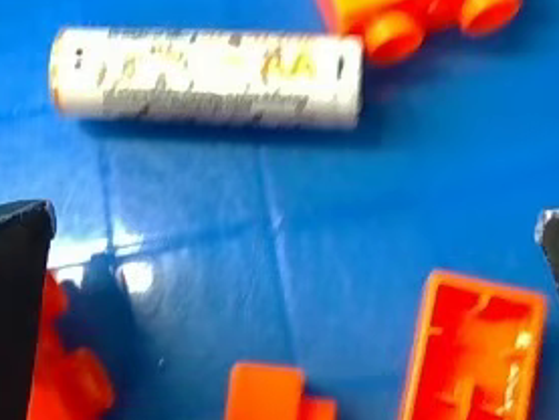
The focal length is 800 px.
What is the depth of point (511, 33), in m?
0.15
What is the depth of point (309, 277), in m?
0.14
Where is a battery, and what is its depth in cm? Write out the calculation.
Location: (112, 73)
Opposite edges: (49, 70), (359, 82)
Size in the image = sqrt((359 - 49)^2 + (82 - 70)^2) = 310 px
True size ≈ 5.5 cm
Depth = focal length * true size / size in the image = 800 * 5.5 / 310 = 14.2 cm
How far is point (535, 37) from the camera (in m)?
0.15
